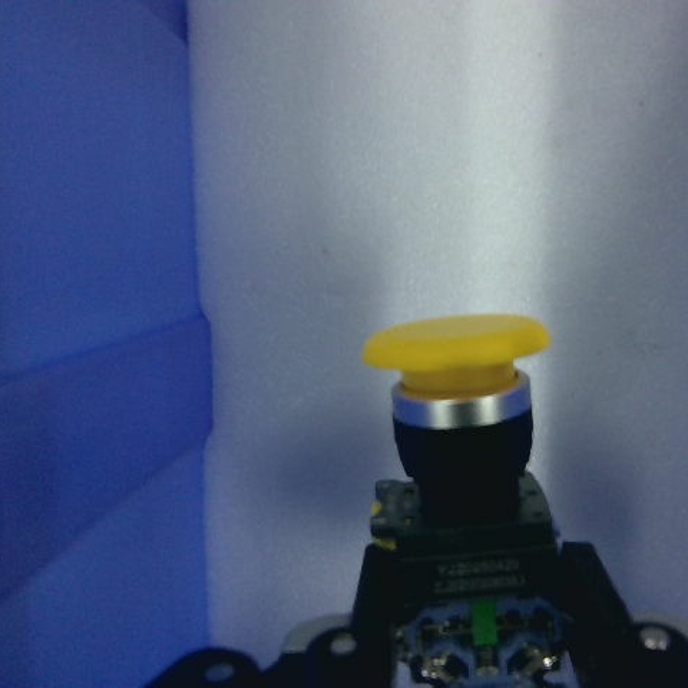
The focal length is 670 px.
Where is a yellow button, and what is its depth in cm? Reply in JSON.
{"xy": [460, 354], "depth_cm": 13.1}
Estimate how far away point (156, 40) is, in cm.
15.8
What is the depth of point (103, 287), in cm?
13.5
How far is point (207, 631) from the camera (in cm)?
19.4
